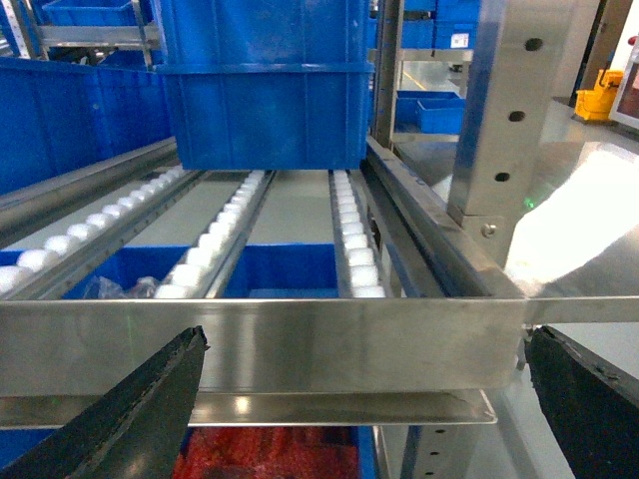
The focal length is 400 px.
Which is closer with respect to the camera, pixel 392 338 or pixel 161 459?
pixel 161 459

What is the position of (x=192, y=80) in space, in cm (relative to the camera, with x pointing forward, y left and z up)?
(62.7, 21.2, 26.4)

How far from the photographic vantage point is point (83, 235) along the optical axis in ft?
1.383

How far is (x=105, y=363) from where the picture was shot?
242 mm

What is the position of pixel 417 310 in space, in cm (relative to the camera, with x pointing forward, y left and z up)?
(23.2, -5.2, -3.6)

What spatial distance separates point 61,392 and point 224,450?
0.496 metres

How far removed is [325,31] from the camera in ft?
1.954

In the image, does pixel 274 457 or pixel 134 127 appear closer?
pixel 274 457

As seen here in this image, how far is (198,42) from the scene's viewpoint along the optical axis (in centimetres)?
61.1

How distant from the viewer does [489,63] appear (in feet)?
0.921

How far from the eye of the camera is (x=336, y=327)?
0.235m

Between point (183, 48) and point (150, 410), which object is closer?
point (150, 410)

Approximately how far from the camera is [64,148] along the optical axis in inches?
23.64

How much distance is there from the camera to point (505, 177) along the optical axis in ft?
1.067

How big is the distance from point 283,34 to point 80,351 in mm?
534

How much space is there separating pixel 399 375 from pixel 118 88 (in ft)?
2.469

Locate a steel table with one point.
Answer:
(589, 250)

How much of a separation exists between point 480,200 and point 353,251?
0.116 metres
